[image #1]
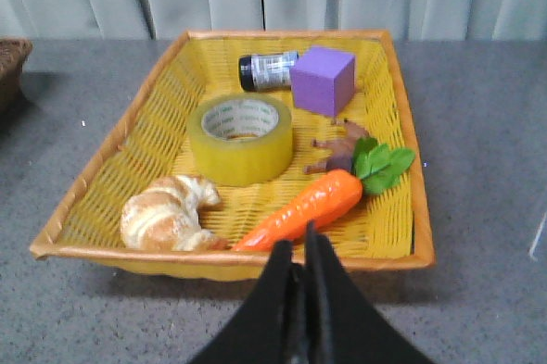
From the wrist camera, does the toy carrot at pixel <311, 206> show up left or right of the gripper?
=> Right.
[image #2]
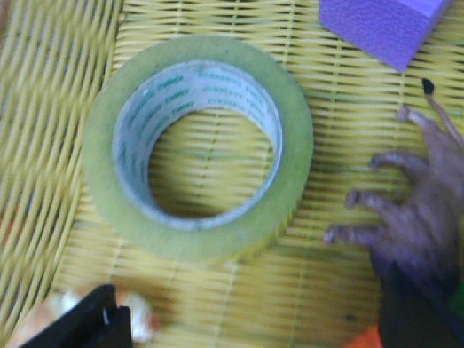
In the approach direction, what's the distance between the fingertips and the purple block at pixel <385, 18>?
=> 14.2 cm.
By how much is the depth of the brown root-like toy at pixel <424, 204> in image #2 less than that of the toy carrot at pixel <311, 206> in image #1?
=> 17.8 cm.
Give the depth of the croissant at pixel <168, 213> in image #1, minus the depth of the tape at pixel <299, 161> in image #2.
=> 16.9 cm.
